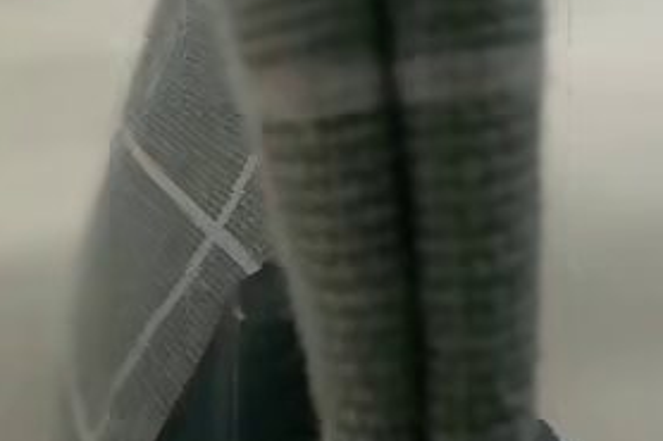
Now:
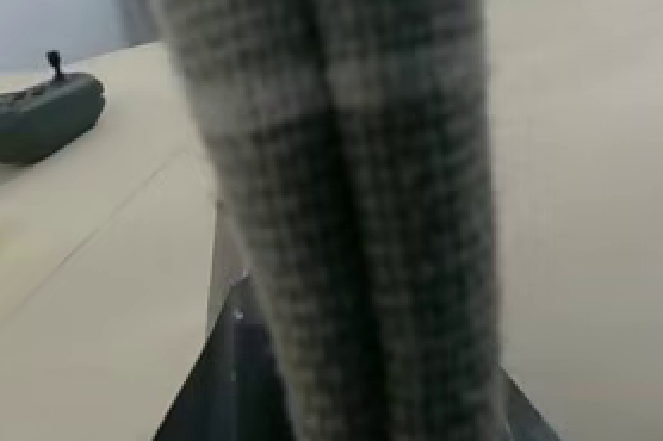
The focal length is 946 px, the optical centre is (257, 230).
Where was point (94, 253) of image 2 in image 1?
[49, 81]
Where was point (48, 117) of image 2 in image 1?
out of view
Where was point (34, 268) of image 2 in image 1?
out of view
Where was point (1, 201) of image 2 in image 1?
out of view
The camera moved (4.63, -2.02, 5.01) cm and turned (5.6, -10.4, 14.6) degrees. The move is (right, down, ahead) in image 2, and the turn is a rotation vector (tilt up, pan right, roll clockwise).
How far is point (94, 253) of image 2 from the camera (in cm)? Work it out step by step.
In image 1: (49, 81)
Lens distortion: small
Corrected for the turn = (49, 81) rotated by (-5.6, 10.4, -14.6) degrees = (205, 210)
Shift in x = 205 - 94 = 111 px
Pixels from centre = 205 - 257 = -52 px
Depth = (focal length · move right - pixels from centre · move ahead) / shift = (946 · 4.63 - (-52) · 5.01) / 111 = (4379.98 - (-260.52)) / 111 = 4640.5 / 111 = 41.8 cm
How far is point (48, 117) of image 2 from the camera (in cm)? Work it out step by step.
In image 1: out of view, so can't triangulate
Depth by eye ≈ 59.3 cm
